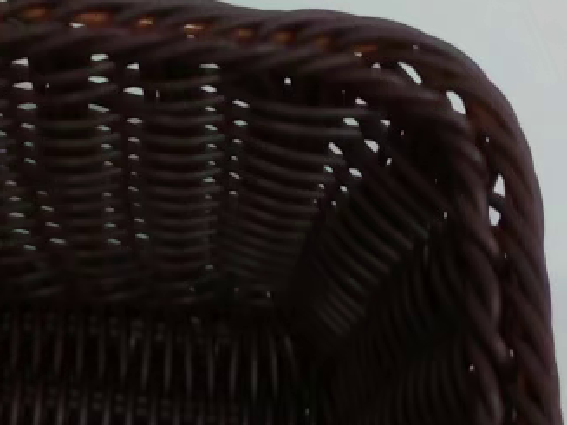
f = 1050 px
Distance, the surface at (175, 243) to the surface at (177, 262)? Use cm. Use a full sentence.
In the real scene, the surface at (175, 243) and the surface at (177, 262) are separated by 1.1 centimeters, point to point.
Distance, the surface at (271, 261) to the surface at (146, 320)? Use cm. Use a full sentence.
In the real scene, the surface at (271, 261) and the surface at (146, 320) are separated by 4.9 centimeters, point to point.
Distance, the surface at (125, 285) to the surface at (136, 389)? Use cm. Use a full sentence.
In the real scene, the surface at (125, 285) and the surface at (136, 389) are separated by 3.3 centimeters, point to point.
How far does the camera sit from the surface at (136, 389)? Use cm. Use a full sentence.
The distance from the camera to the surface at (136, 389) is 32.4 centimeters.
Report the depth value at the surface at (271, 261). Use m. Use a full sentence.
The surface at (271, 261) sits 0.314 meters from the camera.
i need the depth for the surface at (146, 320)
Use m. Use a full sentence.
The depth of the surface at (146, 320) is 0.333 meters.
